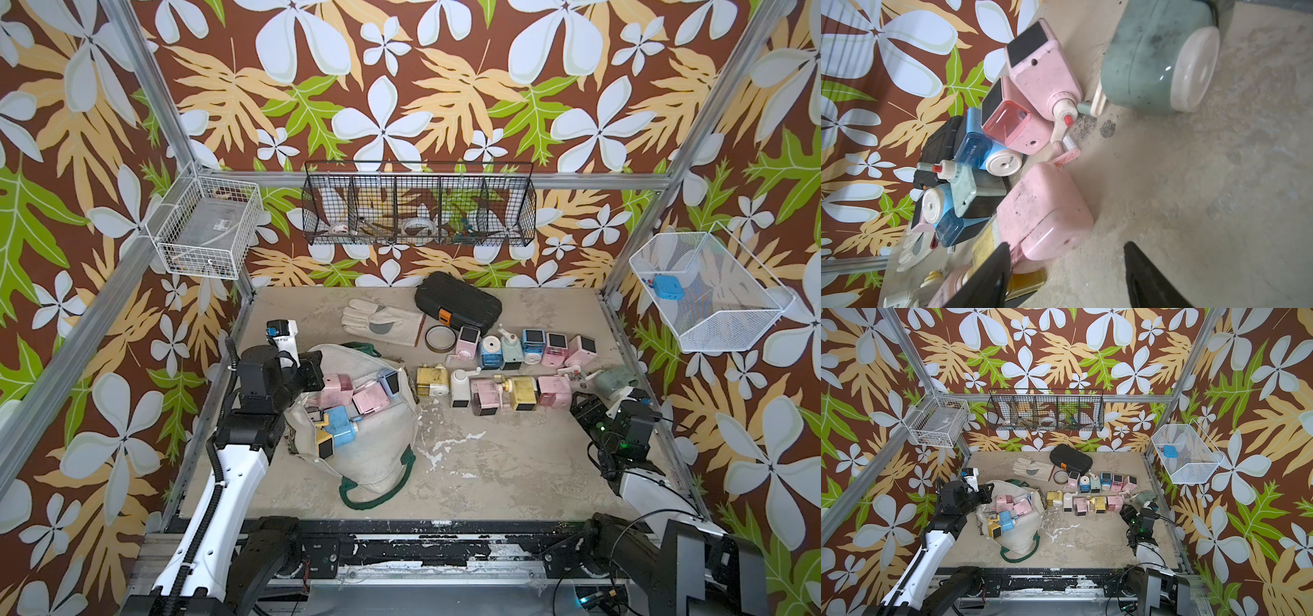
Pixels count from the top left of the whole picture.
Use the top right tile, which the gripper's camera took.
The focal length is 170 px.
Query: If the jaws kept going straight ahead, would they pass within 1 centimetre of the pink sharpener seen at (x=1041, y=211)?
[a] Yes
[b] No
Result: b
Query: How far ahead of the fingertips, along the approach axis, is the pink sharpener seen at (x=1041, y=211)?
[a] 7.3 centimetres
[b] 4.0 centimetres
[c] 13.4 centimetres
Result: b
